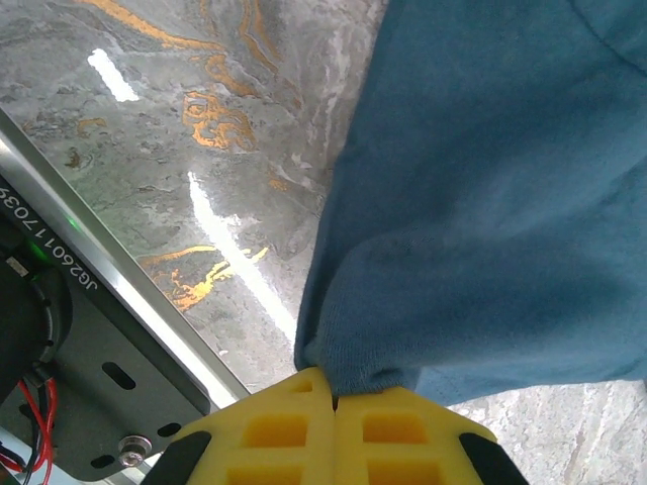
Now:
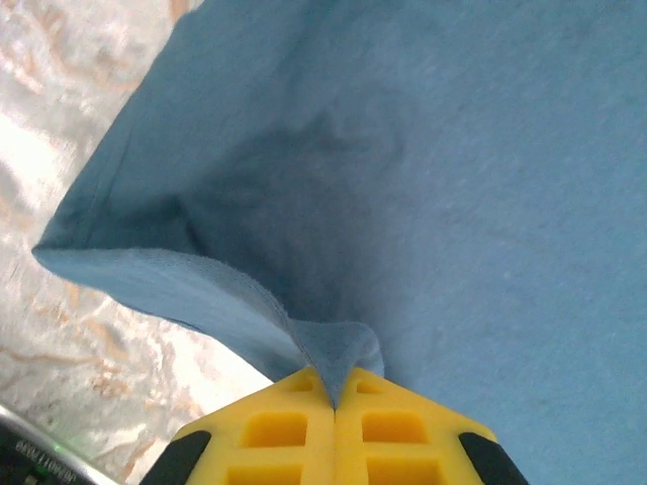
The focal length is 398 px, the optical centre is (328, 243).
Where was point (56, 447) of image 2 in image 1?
[73, 220]
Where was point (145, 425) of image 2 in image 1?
[256, 221]
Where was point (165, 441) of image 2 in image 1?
[280, 259]
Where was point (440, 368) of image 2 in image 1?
out of view
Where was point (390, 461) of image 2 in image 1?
on the gripper
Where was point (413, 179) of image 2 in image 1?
out of view
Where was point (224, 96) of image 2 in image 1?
out of view
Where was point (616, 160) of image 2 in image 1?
out of view
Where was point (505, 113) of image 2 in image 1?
out of view
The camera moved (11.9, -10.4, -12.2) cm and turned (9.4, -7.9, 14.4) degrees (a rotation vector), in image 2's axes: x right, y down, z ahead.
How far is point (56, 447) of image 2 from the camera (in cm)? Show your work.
Match in image 1: (73, 220)
Lens distortion: small
Corrected for the turn = (73, 220) rotated by (-9.4, 7.9, -14.4) degrees = (151, 338)
Disparity in y = 338 − 447 = -109 px
Pixels from centre = 338 − 243 = 95 px
Depth = (focal length × move down − pixels from centre × move ahead) ÷ disparity = (398 × (-10.4) − 95 × (-12.2)) ÷ (-109) = (-4139.2 − (-1159)) ÷ (-109) = -2980.2 ÷ (-109) = 27.3 cm
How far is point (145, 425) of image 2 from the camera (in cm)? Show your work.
Match in image 1: (256, 221)
Lens distortion: small
Corrected for the turn = (256, 221) rotated by (-9.4, 7.9, -14.4) degrees = (316, 297)
Disparity in x = 316 − 145 = 171 px
Pixels from centre = 316 − 328 = -12 px
Depth = (focal length × move right − pixels from centre × move ahead) ÷ disparity = (398 × 11.9 − (-12) × (-12.2)) ÷ 171 = (4736.2 − 146.4) ÷ 171 = 4589.8 ÷ 171 = 26.8 cm
